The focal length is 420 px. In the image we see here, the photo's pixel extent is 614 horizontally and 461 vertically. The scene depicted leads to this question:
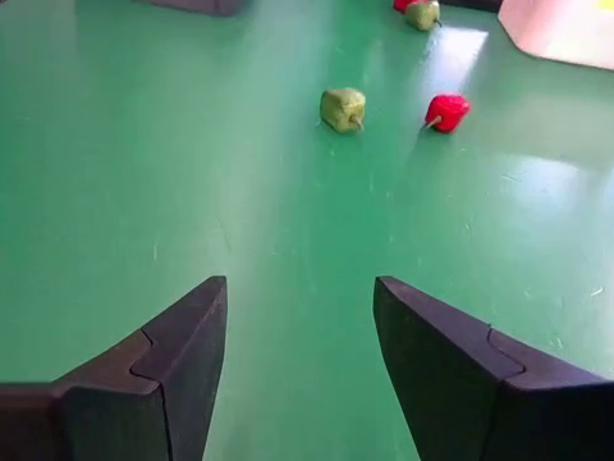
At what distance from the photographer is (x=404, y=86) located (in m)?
0.39

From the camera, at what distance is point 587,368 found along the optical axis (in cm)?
21.7

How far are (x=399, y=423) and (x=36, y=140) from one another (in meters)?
0.27

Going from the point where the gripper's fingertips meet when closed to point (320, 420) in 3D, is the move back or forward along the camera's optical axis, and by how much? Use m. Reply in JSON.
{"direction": "forward", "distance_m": 0.065}

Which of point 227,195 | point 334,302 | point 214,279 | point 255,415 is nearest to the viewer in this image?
point 214,279

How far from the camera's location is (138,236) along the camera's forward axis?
221 millimetres

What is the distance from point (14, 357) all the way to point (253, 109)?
0.761 ft

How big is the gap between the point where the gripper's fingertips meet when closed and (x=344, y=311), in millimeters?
107

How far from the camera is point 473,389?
6.8 cm

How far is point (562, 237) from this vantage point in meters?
0.28

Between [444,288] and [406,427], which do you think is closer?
[406,427]

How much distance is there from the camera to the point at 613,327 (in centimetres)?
23.8

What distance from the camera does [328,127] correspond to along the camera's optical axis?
0.32 meters

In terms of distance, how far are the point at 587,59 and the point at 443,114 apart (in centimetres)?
26.9

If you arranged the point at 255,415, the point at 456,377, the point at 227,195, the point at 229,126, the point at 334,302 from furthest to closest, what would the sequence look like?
the point at 229,126 → the point at 227,195 → the point at 334,302 → the point at 255,415 → the point at 456,377

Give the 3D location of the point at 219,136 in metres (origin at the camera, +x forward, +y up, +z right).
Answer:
(0.294, 0.067, -0.063)

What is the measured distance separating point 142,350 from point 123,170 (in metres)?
0.21

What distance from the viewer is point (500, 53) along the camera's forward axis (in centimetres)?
49.1

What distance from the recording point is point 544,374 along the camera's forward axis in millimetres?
63

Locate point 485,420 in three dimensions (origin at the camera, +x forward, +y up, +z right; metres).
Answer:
(0.066, -0.029, 0.027)

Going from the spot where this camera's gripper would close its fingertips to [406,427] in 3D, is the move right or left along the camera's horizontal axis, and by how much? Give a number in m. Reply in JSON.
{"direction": "right", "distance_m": 0.040}

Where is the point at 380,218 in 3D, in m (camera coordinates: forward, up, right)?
(0.264, 0.008, 0.045)

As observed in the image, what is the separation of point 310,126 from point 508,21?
340mm

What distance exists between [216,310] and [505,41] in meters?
0.56

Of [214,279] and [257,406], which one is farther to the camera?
[257,406]

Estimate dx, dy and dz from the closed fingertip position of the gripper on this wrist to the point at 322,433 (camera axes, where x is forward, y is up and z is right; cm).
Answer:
(6.2, -6.4, 0.4)

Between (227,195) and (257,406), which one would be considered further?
(227,195)
